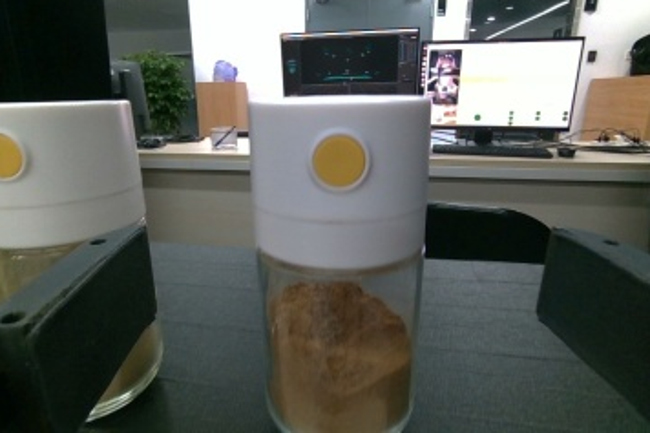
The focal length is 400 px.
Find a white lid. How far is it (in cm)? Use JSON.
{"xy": [44, 154], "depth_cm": 12.7}
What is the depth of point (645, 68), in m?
3.377
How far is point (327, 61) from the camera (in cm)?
173.7
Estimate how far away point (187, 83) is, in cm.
460.8
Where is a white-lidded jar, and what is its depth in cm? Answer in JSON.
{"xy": [338, 145], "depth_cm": 10.4}
